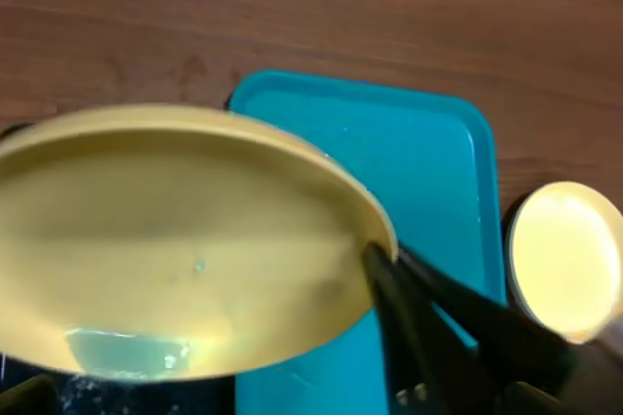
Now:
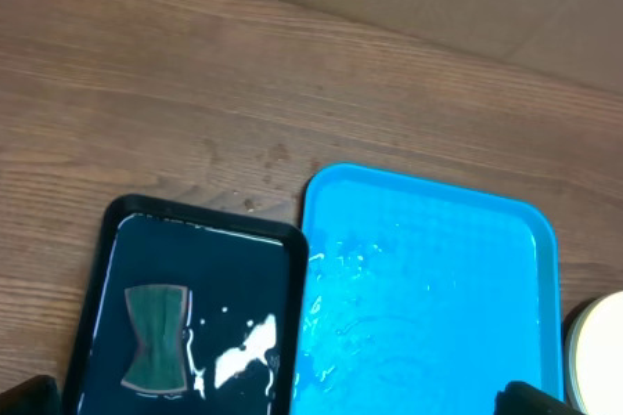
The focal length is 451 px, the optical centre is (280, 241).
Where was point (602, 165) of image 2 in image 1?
[534, 55]
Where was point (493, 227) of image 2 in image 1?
[429, 128]
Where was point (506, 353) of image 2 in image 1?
[449, 255]
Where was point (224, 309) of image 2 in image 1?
hidden
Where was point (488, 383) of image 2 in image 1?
hidden
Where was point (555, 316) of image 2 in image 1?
[495, 212]
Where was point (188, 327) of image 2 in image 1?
hidden
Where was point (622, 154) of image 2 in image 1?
[552, 42]
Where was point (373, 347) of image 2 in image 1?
hidden
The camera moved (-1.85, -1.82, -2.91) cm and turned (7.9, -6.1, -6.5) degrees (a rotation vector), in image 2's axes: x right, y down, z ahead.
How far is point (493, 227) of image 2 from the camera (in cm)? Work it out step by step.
Same point in image 1: (429, 128)
Lens distortion: small
Without the rotation = (429, 128) rotated by (-7.9, 6.1, 6.5) degrees = (489, 209)
Disparity in y = 209 − 227 = -18 px
Pixels from centre = 209 − 241 = -32 px
Depth = (focal length × move down − pixels from centre × move ahead) / disparity = (451 × (-1.82) − (-32) × (-2.91)) / (-18) = (-820.82 − 93.12) / (-18) = -913.94 / (-18) = 50.8 cm
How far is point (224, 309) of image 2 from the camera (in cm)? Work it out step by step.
Same point in image 1: hidden, so can't triangulate
Depth by eye ≈ 42.5 cm
